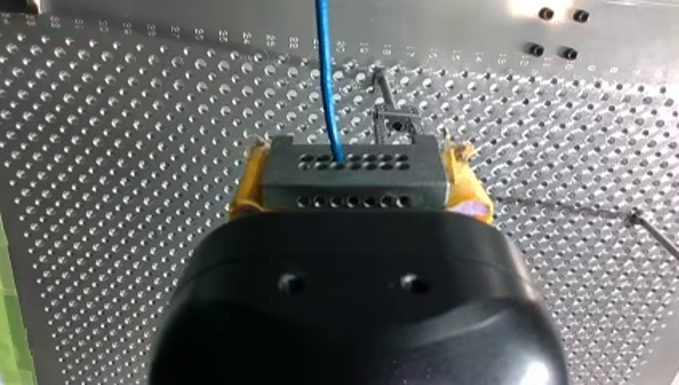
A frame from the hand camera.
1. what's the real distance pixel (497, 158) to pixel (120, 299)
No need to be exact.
Looks like 0.43 m.
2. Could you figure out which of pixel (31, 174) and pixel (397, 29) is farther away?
Pixel (31, 174) is more distant.
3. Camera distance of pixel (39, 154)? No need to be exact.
Around 0.46 m.
